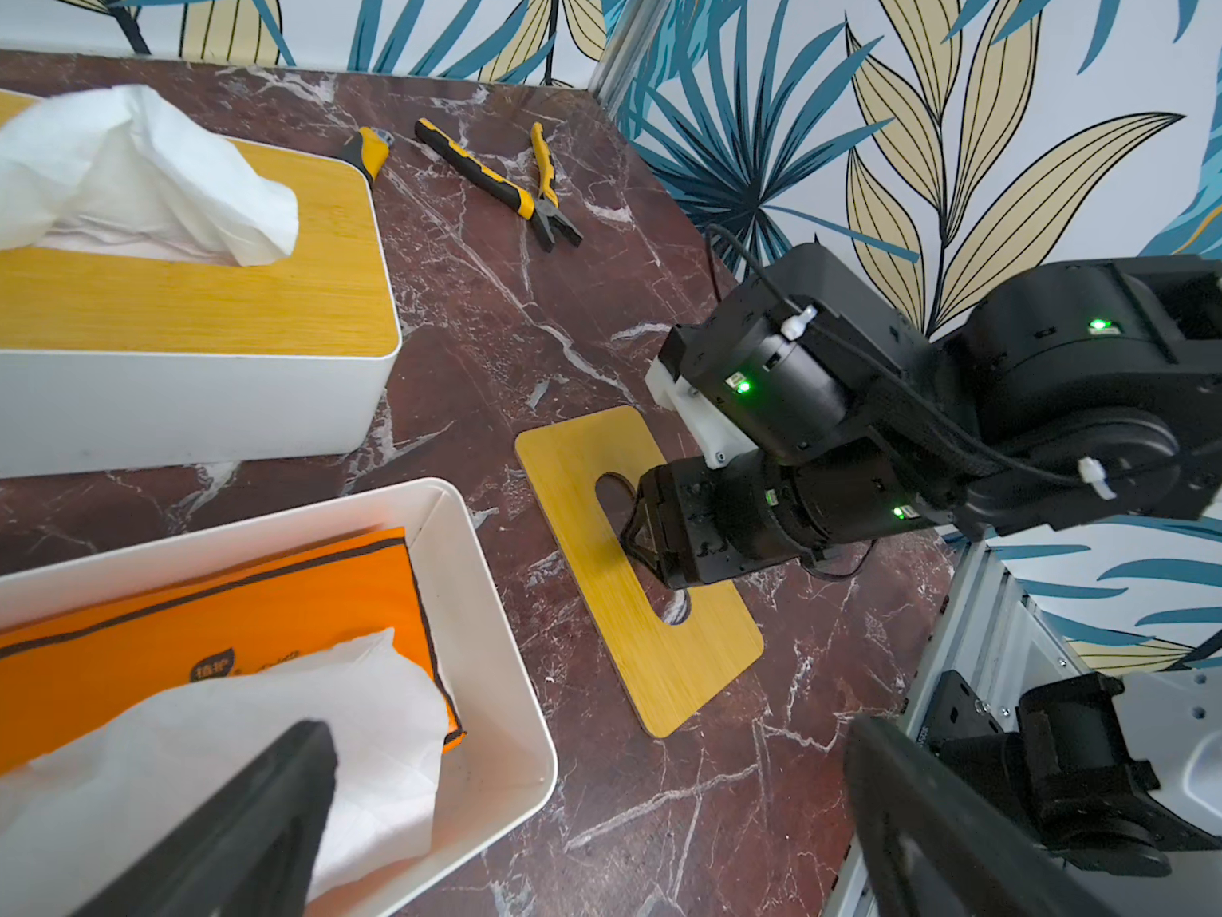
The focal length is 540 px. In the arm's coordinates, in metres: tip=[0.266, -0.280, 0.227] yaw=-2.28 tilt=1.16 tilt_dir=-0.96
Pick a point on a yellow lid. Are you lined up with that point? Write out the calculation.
Yellow lid: pixel (44, 300)
Where the gripper would land if it went straight down: (407, 798)
Gap right in the image ≈ -0.162 m
Gap up in the image ≈ 0.139 m
Image right, in the arm's axes = (cos(yaw), sin(yaw)) = (cos(-2.28), sin(-2.28)) = (-0.651, -0.759)
Image up, in the arm's axes = (-sin(yaw), cos(yaw)) = (0.759, -0.651)
Move = gap right · image right + gap up · image up = -0.162 · (-0.651, -0.759) + 0.139 · (0.759, -0.651) = (0.211, 0.032) m
New position = tip + move = (0.266, -0.280) + (0.211, 0.032) = (0.477, -0.248) m
Distance to move = √(0.211² + 0.032²) = 0.213 m
Lined up (within 0.02 m)? 0.213 ≥ 0.02, so no
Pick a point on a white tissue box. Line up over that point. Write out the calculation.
White tissue box: pixel (502, 765)
Where the gripper would land if it went straight down: (407, 798)
Gap right in the image ≈ 0.041 m
Gap up in the image ≈ 0.012 m
Image right, in the arm's axes = (cos(yaw), sin(yaw)) = (cos(-2.28), sin(-2.28)) = (-0.651, -0.759)
Image up, in the arm's axes = (-sin(yaw), cos(yaw)) = (0.759, -0.651)
Move = gap right · image right + gap up · image up = 0.041 · (-0.651, -0.759) + 0.012 · (0.759, -0.651) = (-0.018, -0.039) m
New position = tip + move = (0.266, -0.280) + (-0.018, -0.039) = (0.248, -0.319) m
Distance to move = √((-0.018)² + (-0.039)²) = 0.043 m
Lined up before the move (within 0.02 m)? 0.043 ≥ 0.02, so no
